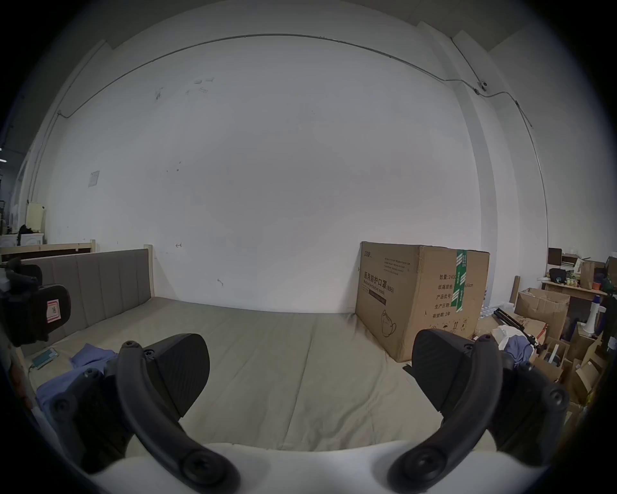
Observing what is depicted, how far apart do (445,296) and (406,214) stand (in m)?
0.774

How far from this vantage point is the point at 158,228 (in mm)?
1032

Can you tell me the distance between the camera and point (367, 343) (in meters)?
0.780

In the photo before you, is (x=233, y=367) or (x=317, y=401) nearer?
(x=317, y=401)

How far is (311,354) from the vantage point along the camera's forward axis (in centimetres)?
67.6

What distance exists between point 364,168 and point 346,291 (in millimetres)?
864

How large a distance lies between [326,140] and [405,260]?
37.70 inches

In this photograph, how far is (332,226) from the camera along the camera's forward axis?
116.7 cm

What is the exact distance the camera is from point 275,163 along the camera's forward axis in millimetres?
1108

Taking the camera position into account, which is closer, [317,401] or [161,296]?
[317,401]

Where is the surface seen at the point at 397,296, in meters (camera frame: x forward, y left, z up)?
(0.707, -0.383, -0.210)

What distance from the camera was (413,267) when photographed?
61.6cm

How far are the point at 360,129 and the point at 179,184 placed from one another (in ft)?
4.518

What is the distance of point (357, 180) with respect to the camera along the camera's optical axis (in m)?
1.168

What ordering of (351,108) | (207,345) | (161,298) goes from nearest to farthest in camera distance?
(207,345) < (161,298) < (351,108)

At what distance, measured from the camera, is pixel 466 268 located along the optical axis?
24.04 inches

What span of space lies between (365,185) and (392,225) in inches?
13.62

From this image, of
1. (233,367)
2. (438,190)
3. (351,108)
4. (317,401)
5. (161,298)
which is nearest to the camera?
(317,401)

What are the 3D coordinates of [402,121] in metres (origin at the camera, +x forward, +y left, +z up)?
(1.174, -0.793, 1.060)

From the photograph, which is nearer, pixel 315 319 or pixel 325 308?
pixel 315 319

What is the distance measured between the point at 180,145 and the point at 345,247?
1441 mm

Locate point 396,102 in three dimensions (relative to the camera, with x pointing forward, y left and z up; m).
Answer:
(1.160, -0.784, 1.284)

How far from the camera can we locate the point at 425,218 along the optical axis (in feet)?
4.076
